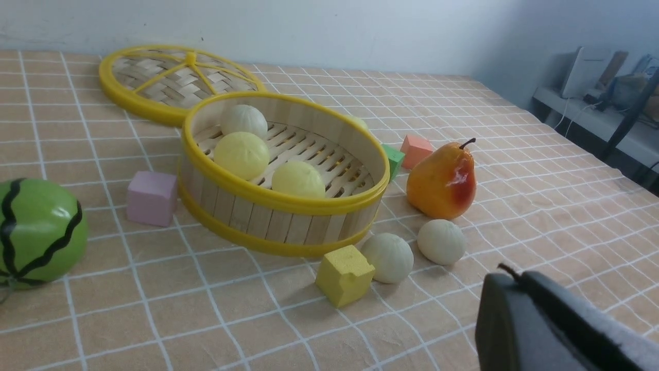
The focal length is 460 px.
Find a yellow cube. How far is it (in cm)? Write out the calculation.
Location: (346, 272)
Edge pixels: (327, 253), (361, 296)
Size in the image = √((361 - 327)² + (296 - 253)²) = 55 px
Actual size ≈ 5.0 cm
Distance from the camera = focal length × actual size / size in the image = 460 × 5.0 / 55 = 41.8 cm
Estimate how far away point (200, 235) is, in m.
0.427
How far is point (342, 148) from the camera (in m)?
0.586
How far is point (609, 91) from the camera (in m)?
1.279
